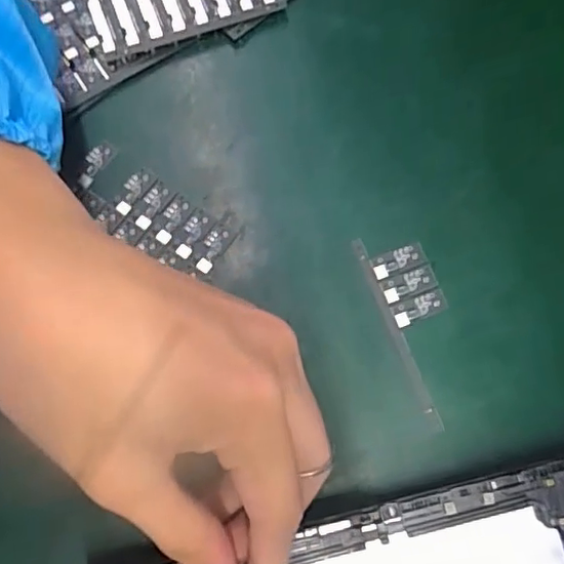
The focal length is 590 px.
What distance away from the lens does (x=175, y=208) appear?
280mm

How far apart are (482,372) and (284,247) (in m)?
0.109

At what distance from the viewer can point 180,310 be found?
0.178m

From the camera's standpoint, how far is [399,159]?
0.294 m

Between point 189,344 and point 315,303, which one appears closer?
point 189,344

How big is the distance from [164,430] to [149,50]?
8.07 inches

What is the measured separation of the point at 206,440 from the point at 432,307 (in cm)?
14.1

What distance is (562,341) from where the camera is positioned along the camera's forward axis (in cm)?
27.6

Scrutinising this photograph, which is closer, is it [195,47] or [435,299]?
[435,299]

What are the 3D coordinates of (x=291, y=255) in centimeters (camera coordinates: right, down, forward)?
(0.5, -1.2, 27.9)

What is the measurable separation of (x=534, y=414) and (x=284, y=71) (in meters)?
0.205

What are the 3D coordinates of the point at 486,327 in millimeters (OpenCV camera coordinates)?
(96, 22, 276)

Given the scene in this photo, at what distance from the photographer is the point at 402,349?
10.43 inches

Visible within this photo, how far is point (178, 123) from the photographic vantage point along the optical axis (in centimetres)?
29.2

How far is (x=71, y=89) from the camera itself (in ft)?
0.961

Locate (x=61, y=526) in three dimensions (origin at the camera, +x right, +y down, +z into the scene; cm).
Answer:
(-9.6, 10.6, 25.4)

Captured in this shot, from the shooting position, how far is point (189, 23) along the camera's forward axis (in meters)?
0.298

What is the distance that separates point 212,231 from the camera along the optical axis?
0.912ft

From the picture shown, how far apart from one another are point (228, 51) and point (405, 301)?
0.157 metres

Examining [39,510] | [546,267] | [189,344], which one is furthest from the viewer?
[546,267]

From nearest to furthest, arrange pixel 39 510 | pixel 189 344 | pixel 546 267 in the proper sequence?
1. pixel 189 344
2. pixel 39 510
3. pixel 546 267

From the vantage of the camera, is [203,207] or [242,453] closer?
[242,453]

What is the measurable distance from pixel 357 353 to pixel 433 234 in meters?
0.070
